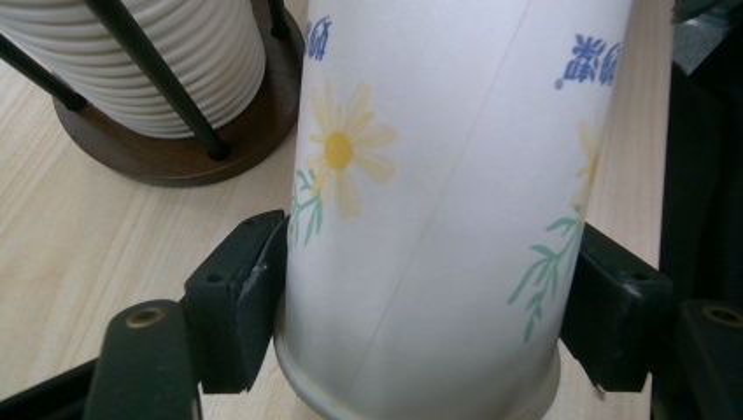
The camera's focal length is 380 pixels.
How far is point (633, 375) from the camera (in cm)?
6.2
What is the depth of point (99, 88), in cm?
12.3
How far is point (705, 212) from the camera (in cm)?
22.2
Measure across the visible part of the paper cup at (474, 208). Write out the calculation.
Real size: about 4.5 cm
Edges: (294, 190), (582, 219)
Size in the image = sqrt((582 - 294)^2 + (219 - 190)^2) = 289 px
